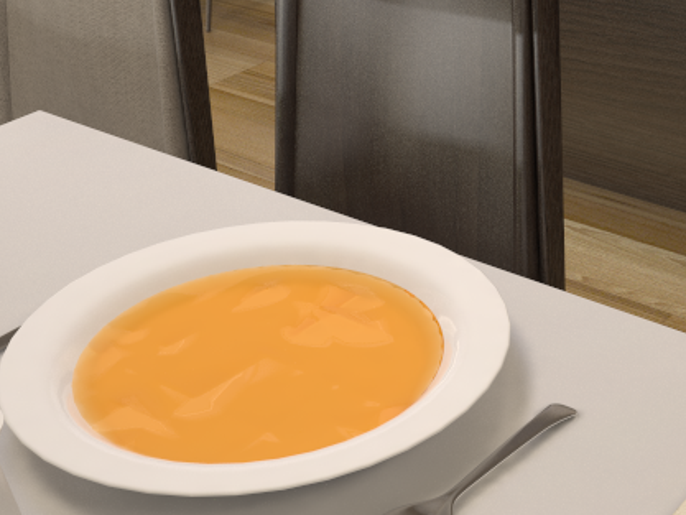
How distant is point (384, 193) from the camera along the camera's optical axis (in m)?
1.65

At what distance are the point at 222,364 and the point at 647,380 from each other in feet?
0.89

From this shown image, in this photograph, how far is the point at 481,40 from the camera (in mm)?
1495

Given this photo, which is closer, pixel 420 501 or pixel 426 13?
pixel 420 501

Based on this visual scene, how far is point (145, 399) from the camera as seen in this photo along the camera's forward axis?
92cm

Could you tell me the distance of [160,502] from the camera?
2.82 ft

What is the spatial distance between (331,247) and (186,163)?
262mm

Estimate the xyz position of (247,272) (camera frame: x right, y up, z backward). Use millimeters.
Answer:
(-67, -10, -1053)

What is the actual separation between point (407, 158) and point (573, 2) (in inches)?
48.8

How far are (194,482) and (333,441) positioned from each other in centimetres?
9

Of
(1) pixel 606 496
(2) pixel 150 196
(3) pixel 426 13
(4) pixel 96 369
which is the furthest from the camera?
(3) pixel 426 13

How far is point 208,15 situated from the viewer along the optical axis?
384 cm

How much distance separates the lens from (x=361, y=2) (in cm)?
158

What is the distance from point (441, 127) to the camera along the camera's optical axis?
1.56 m

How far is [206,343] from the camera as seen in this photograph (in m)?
0.97

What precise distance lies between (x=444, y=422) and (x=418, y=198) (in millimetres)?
787

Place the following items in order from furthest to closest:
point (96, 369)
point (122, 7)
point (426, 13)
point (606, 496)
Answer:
point (122, 7) > point (426, 13) > point (96, 369) > point (606, 496)

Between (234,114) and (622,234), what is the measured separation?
105cm

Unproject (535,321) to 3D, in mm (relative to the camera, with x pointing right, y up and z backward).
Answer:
(132, -44, -995)

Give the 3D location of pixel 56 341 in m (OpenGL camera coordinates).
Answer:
(-0.18, -0.05, -0.97)

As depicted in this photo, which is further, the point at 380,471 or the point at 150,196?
the point at 150,196

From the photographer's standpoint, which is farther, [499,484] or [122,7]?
[122,7]

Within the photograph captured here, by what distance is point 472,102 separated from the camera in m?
1.53
